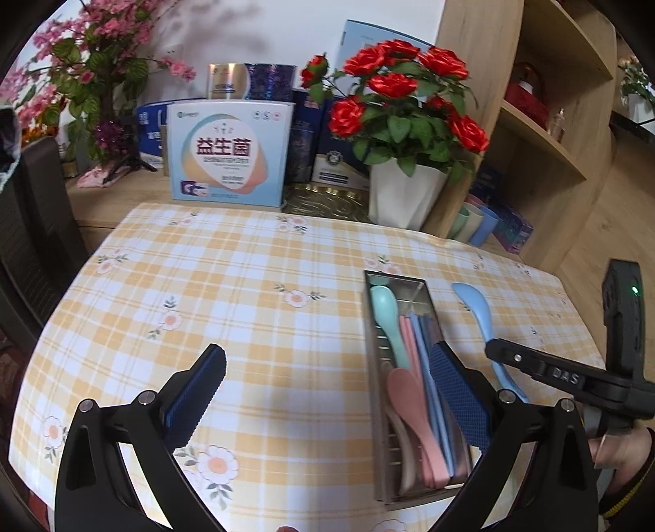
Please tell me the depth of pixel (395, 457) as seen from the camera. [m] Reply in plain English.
In camera coordinates, pixel (395, 457) has a depth of 0.191 m.
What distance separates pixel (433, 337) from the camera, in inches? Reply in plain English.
Pixel (433, 337) appears at a camera distance of 11.2 in.
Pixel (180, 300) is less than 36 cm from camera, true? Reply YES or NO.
YES
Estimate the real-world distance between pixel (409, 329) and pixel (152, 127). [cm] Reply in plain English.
Between pixel (409, 329) and pixel (152, 127), the distance is 85.3 cm.
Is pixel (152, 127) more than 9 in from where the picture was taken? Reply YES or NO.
YES
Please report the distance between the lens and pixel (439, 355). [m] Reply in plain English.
The camera sees pixel (439, 355) at a depth of 0.099 m.
